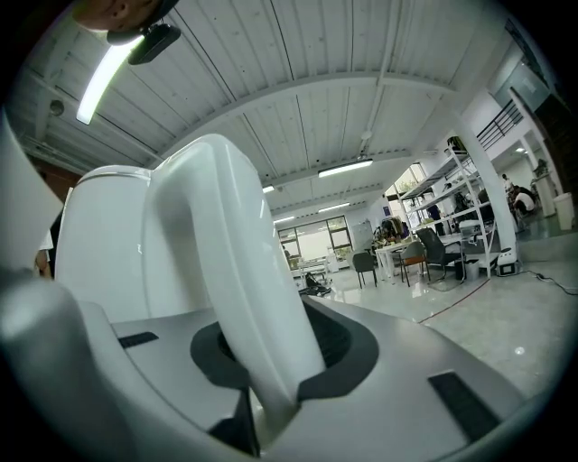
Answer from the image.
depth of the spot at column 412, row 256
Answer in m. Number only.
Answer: 2.035
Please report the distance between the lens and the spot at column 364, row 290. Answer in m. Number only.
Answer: 2.703
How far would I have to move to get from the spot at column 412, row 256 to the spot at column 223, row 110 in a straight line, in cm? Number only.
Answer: 375.0
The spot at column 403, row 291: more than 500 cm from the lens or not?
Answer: no
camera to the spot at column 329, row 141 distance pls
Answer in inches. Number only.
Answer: 92.1
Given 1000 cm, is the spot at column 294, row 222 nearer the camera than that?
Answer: yes
